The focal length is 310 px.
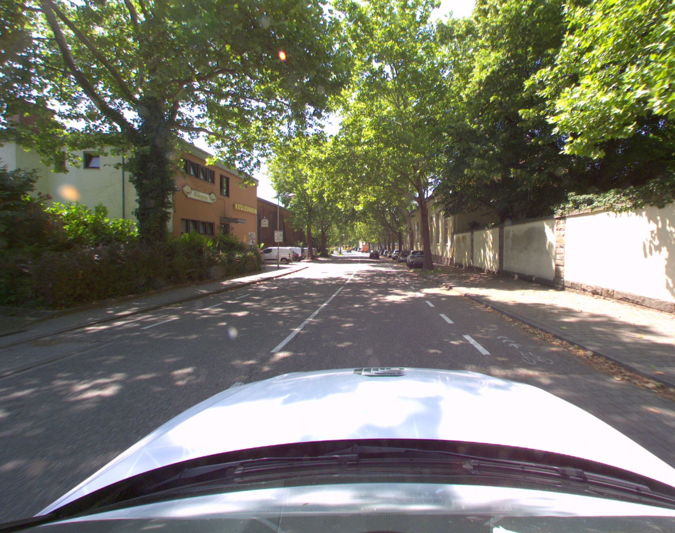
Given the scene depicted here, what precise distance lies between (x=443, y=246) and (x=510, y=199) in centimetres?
1747

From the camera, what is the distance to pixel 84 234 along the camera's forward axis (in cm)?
1285

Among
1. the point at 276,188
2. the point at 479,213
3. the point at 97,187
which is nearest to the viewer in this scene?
the point at 97,187

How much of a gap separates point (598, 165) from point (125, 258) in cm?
2101

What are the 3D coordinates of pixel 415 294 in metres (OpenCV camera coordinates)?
(2.77, 0.95, 10.62)

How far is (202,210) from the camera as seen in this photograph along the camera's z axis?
2065 centimetres

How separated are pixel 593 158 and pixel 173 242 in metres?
15.0

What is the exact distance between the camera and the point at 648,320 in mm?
5403

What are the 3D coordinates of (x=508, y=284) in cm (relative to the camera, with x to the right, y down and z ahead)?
(693, 71, 1188)

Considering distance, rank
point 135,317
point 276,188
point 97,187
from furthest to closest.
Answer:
point 276,188 → point 97,187 → point 135,317

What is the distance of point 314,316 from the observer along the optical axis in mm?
7464

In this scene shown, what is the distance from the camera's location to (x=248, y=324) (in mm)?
6863

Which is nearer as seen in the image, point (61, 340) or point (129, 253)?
point (61, 340)

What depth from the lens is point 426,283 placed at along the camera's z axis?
542 inches

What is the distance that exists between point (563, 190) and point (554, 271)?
3386 mm

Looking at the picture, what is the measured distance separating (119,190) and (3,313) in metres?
11.2

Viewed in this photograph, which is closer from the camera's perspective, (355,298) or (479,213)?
(355,298)

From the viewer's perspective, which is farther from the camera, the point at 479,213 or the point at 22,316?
the point at 479,213

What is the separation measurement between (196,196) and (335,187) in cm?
846

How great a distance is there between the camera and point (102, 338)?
6.31 metres

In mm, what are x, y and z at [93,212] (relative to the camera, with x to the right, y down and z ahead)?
(-10319, -2333, 14680)

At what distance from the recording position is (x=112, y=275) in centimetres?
975

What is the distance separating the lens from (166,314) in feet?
27.2
